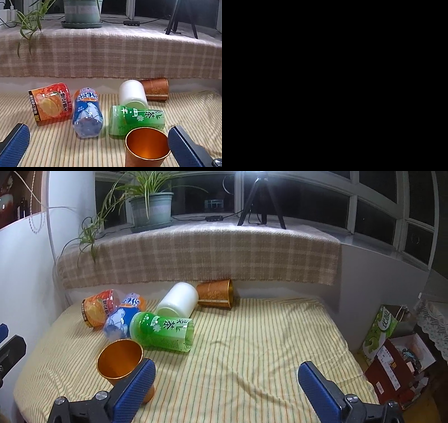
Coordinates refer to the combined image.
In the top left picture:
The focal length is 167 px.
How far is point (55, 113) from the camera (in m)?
0.371
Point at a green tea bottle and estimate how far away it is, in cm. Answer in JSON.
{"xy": [136, 118], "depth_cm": 32.9}
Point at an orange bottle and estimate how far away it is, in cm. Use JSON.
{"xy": [52, 106], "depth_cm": 36.4}
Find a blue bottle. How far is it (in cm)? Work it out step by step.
Position in the image: (87, 115)
Endpoints: (73, 112), (102, 114)
Size in pixels = √((102 - 73)² + (114 - 112)²) = 29 px
Real size ≈ 5.9 cm
Depth = focal length · real size / size in pixels = 167 · 5.9 / 29 = 34.0 cm
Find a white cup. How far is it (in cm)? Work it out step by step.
Position in the image: (132, 93)
Endpoints: (118, 94), (145, 94)
Size in pixels = 145 - 118 = 27 px
Real size ≈ 6.7 cm
Depth = focal length · real size / size in pixels = 167 · 6.7 / 27 = 41.4 cm
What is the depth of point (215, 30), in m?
1.206
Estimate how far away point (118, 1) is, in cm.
112.3
